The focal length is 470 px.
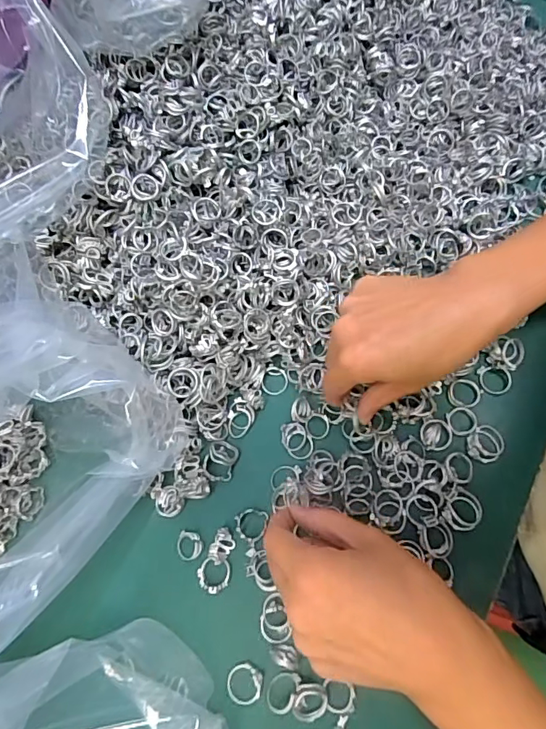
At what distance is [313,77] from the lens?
1.264 feet

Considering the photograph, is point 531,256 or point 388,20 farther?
point 388,20

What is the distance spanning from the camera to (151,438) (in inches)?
13.86

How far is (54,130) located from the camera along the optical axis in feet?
1.107

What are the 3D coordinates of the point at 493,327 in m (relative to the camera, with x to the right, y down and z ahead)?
(0.125, -0.022, 0.263)

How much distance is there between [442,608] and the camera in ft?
0.774

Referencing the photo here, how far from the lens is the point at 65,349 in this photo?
0.260 metres

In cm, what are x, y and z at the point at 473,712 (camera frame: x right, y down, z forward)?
(9.2, 15.7, 23.2)

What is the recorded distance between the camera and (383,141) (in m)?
0.396

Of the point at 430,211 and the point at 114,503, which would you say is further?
the point at 430,211

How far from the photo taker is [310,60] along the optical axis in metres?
0.383

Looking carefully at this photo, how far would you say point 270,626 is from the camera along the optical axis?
0.319 metres

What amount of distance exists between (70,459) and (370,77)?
42.9 cm

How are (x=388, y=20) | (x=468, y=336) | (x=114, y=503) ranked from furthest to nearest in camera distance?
(x=388, y=20)
(x=114, y=503)
(x=468, y=336)

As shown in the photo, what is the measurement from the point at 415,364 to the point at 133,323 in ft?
0.720

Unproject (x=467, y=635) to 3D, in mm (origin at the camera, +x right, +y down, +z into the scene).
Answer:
(91, 125, 233)

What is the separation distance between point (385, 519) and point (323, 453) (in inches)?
2.33

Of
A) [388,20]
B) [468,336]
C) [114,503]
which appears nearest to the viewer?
[468,336]

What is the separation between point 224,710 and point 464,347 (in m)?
0.266

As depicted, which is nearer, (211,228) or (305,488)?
(305,488)

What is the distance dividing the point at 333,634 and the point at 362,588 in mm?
26

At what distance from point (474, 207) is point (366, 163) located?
0.099 metres

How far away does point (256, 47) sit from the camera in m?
0.380
